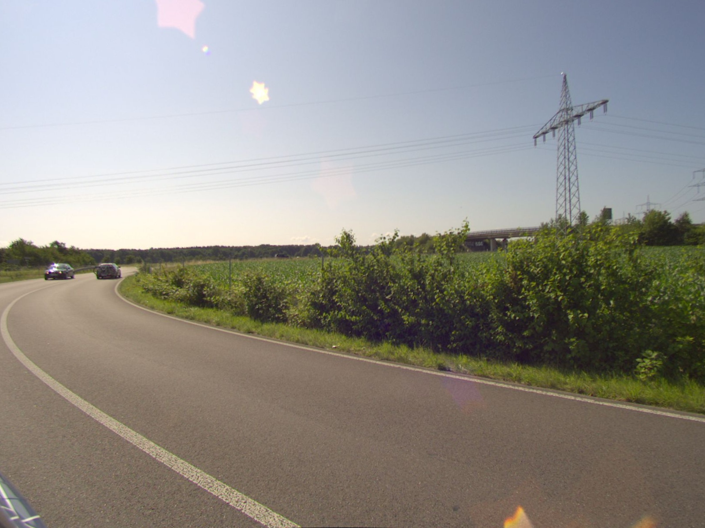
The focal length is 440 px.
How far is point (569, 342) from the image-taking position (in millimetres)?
7094

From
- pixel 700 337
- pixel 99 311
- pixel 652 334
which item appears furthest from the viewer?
pixel 99 311

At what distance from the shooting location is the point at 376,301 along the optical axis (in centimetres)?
936

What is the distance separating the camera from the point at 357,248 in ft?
33.2

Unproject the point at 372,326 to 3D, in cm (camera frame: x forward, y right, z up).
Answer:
(942, 43, -130)

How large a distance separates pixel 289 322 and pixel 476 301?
567 centimetres

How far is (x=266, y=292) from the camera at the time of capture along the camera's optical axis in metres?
13.1

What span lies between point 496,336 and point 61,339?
9.02m

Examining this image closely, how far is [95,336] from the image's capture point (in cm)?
988

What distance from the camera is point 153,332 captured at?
1065cm

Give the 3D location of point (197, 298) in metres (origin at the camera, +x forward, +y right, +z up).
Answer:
(15.95, -5.68, -1.23)

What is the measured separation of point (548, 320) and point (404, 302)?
9.58 feet

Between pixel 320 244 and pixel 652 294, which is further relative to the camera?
pixel 320 244

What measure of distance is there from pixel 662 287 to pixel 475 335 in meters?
2.89

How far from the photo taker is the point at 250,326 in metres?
11.6

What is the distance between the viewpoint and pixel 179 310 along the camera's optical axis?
15382mm

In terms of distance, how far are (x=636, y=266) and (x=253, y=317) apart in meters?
9.63

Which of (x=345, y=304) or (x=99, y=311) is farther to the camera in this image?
(x=99, y=311)

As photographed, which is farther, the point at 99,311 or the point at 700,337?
the point at 99,311

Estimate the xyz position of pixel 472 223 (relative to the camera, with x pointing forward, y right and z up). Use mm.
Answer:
(8485, 2289, 750)

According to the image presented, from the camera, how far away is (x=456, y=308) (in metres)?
8.25

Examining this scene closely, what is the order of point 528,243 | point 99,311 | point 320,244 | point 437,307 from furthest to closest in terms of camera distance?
1. point 99,311
2. point 320,244
3. point 437,307
4. point 528,243

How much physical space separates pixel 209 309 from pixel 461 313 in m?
10.2
